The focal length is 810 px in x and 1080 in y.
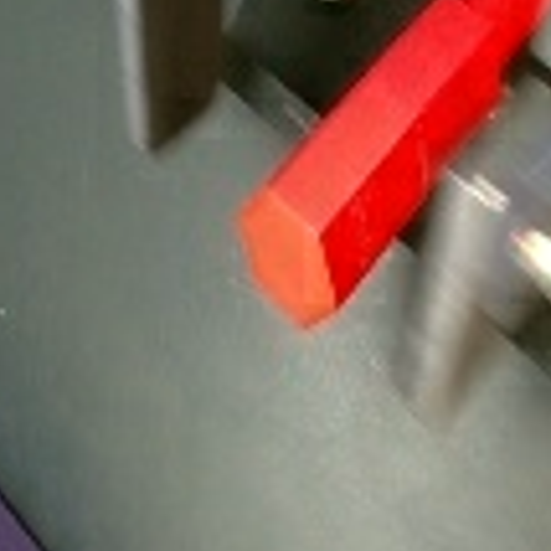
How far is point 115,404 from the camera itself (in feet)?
0.786

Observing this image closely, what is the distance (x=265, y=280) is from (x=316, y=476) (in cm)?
8.0

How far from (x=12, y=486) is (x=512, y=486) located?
15.1 cm

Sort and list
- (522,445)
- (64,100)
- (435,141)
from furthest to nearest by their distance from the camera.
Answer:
(64,100) → (522,445) → (435,141)

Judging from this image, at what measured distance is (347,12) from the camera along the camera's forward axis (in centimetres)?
21.8

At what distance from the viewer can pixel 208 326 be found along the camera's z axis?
0.759 ft

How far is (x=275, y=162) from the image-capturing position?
22.9 cm

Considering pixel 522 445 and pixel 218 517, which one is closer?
pixel 522 445

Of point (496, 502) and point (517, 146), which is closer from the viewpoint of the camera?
point (517, 146)

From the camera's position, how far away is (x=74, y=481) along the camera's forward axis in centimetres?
24.2

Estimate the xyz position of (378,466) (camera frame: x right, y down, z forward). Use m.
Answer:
(0.027, 0.038, 0.212)

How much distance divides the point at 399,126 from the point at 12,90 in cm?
15.9

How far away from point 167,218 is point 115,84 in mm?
36

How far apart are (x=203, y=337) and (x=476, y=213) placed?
0.125m

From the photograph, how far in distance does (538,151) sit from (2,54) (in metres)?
0.199

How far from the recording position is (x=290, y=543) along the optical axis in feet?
0.714

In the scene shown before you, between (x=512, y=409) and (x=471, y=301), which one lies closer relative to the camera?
(x=471, y=301)

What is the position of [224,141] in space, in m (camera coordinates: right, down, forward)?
(-0.015, -0.028, 0.235)

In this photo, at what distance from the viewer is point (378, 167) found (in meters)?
0.141

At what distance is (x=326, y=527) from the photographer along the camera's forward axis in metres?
0.215

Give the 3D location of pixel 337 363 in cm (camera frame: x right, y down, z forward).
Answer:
(1.7, 1.8, 21.8)

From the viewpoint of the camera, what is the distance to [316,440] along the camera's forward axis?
218mm

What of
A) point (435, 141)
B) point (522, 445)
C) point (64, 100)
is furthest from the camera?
point (64, 100)
